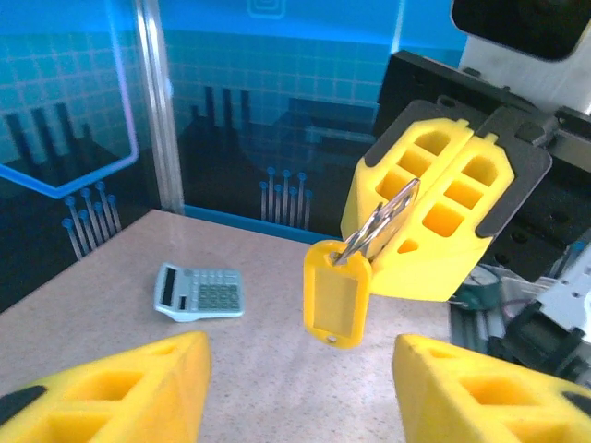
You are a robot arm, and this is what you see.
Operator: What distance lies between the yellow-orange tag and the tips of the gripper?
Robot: 0.025 metres
